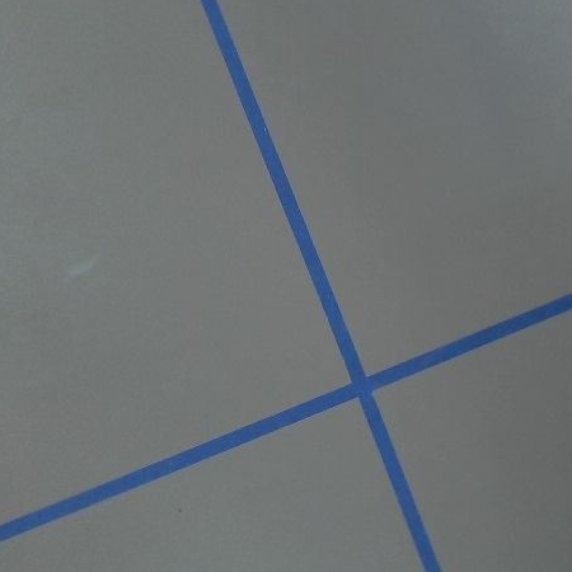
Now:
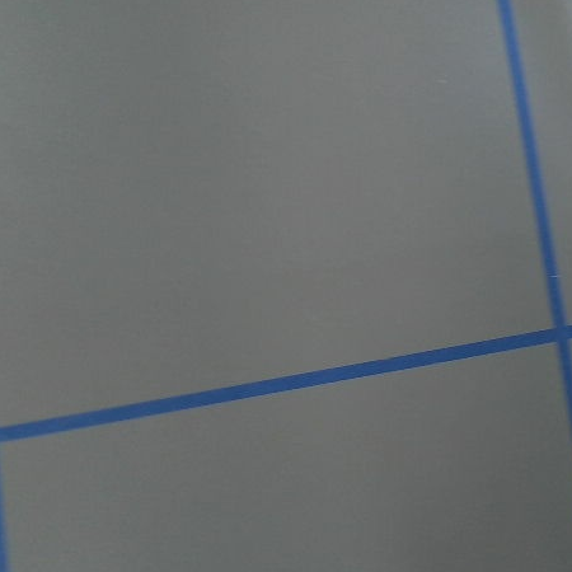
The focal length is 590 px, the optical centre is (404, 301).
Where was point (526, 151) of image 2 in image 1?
out of view
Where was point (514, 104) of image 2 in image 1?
out of view
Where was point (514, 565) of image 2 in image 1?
out of view
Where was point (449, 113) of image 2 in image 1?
out of view
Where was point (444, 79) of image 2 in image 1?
out of view
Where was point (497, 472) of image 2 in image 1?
out of view
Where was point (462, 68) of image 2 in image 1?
out of view
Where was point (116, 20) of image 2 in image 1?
out of view
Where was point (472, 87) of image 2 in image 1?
out of view
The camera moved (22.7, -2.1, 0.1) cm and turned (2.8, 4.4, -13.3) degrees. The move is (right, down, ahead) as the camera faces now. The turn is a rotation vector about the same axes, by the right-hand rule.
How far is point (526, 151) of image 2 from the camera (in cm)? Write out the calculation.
Match in image 1: out of view, so can't triangulate
Depth ≈ 44.8 cm
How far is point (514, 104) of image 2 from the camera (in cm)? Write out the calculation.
Match in image 1: out of view, so can't triangulate
Depth ≈ 44.9 cm
